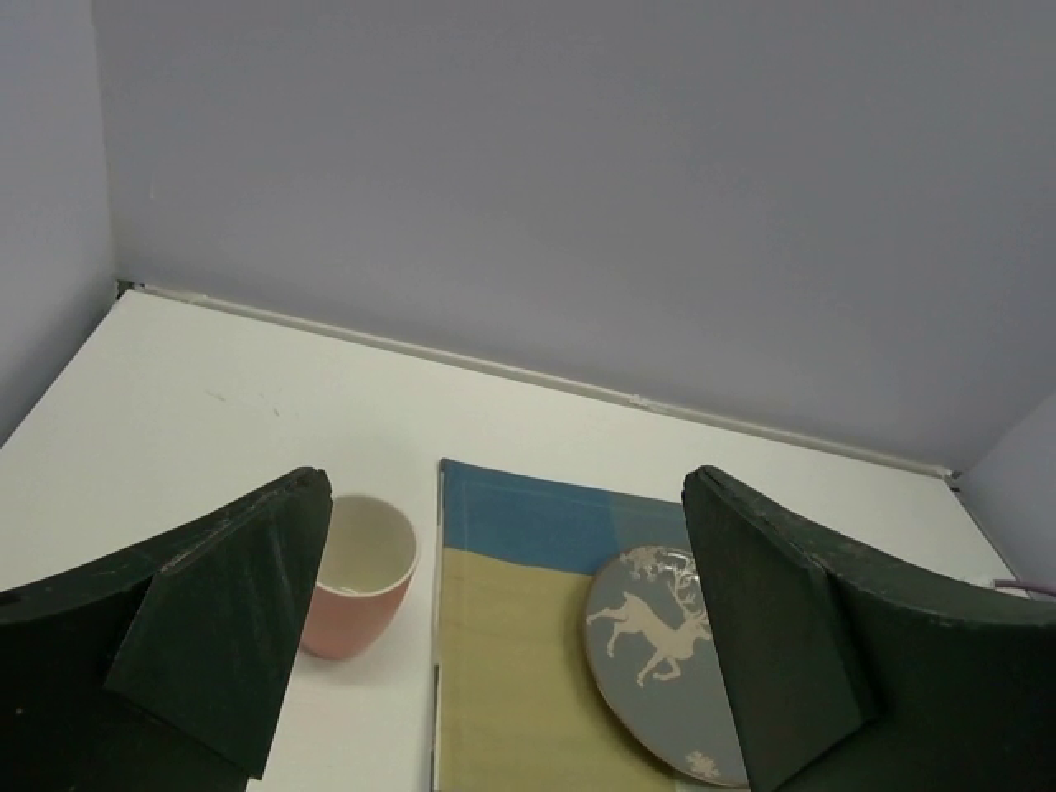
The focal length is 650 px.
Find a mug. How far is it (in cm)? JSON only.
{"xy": [368, 565], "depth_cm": 47.0}
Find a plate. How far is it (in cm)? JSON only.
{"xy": [647, 631], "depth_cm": 55.7}
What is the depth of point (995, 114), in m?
0.628
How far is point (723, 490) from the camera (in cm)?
12.5
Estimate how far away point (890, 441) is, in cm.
93.0
